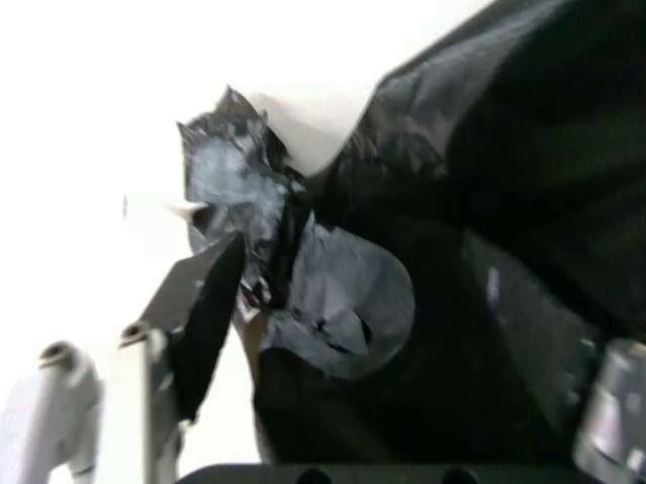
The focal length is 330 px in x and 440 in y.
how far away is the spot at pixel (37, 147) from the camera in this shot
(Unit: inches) 8
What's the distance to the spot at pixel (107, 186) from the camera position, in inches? 8
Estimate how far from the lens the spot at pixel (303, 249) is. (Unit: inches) 6
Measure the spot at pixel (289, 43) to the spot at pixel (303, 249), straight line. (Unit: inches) 3
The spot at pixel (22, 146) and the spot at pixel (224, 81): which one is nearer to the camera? spot at pixel (224, 81)
